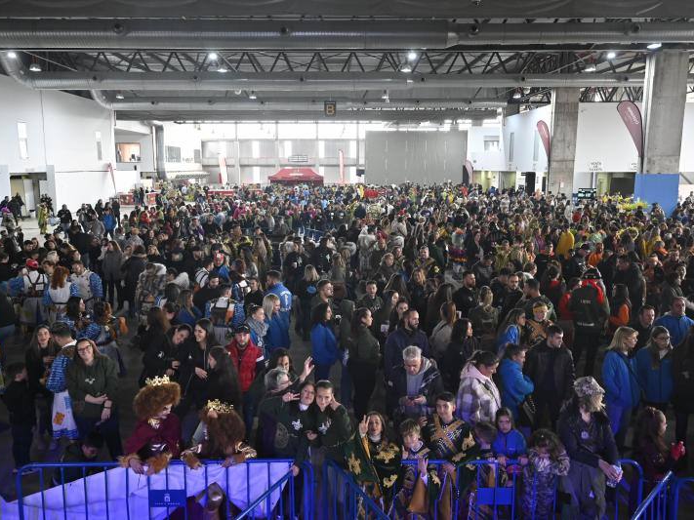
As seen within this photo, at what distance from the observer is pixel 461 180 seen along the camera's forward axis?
46.0m

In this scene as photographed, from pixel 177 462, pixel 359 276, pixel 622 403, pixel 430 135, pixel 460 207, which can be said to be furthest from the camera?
pixel 430 135

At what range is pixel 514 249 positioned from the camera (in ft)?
31.5

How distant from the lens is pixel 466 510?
4108mm

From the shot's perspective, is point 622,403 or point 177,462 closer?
point 177,462

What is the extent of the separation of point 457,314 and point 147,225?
412 inches

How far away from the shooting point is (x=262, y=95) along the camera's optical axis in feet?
95.9

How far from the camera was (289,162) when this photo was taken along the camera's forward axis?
193 feet

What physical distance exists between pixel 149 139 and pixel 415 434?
4528 centimetres

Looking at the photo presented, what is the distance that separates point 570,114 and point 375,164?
20.3 metres

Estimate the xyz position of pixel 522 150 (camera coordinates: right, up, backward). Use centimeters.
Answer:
(943, 587, -3147)

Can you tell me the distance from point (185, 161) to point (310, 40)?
43.3m

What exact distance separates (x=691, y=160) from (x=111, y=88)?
1004 inches

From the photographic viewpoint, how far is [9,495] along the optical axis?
490 centimetres

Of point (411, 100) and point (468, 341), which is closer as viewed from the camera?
point (468, 341)

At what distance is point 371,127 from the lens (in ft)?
199

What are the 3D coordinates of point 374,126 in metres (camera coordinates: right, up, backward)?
(2.79, 13.73, -59.85)

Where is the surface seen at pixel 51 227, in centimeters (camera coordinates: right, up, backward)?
(-1197, 130, -2330)

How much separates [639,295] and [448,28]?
7.24 m

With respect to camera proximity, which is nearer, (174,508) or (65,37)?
(174,508)

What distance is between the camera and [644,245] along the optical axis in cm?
1125

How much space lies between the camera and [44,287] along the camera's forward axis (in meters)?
8.28

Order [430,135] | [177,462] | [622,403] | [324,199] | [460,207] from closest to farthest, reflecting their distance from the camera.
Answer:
[177,462], [622,403], [460,207], [324,199], [430,135]
